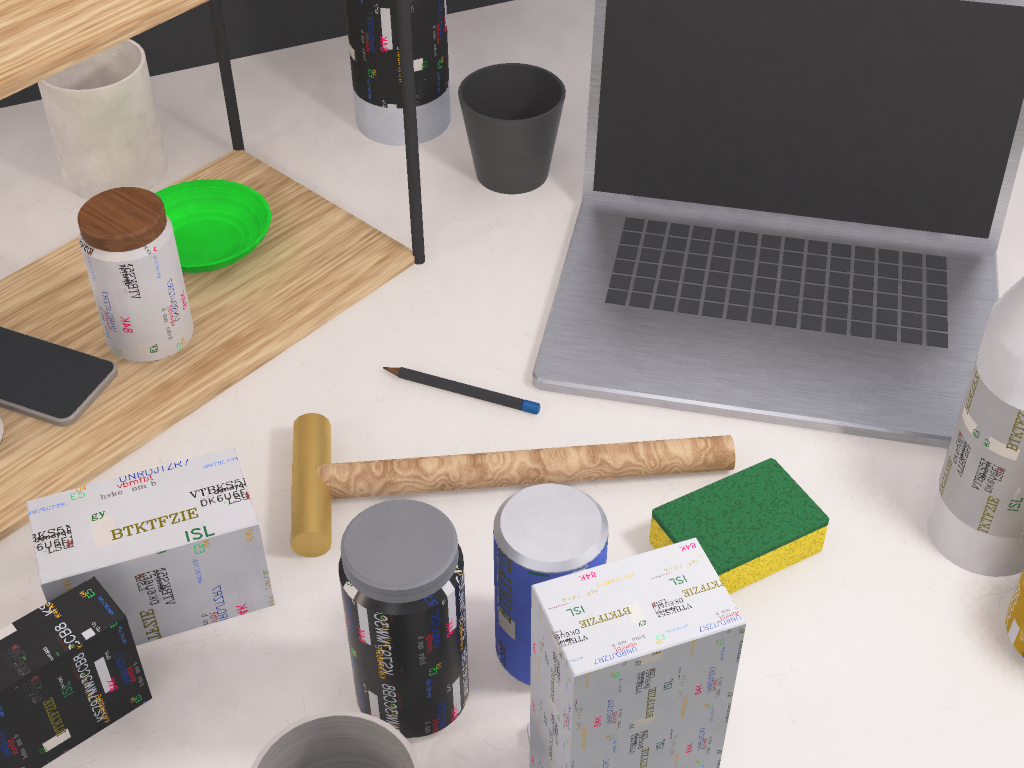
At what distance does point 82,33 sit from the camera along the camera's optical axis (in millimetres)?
828

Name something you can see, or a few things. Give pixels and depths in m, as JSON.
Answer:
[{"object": "mug", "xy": [106, 122], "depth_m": 1.175}, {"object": "cup", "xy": [512, 143], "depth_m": 1.185}]

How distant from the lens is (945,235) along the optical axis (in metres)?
1.160

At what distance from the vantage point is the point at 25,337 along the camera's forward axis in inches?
42.47

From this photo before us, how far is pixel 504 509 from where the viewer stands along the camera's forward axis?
0.813 m

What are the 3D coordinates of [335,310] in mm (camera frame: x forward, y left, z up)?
(1115, 139, 58)

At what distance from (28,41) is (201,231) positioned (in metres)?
0.365

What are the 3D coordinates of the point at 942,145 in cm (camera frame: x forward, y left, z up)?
(111.8, -34.1, 18.9)

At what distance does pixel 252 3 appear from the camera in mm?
1364

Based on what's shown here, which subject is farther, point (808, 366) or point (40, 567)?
point (808, 366)

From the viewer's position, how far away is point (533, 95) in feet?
4.068

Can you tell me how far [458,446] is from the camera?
1.017 meters

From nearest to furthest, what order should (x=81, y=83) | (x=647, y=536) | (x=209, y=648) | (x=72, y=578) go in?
(x=72, y=578)
(x=209, y=648)
(x=647, y=536)
(x=81, y=83)

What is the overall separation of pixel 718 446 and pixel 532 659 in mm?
286

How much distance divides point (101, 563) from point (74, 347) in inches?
11.63

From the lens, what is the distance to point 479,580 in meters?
0.930

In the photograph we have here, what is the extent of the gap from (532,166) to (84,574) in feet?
1.814

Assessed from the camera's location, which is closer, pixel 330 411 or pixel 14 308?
pixel 330 411
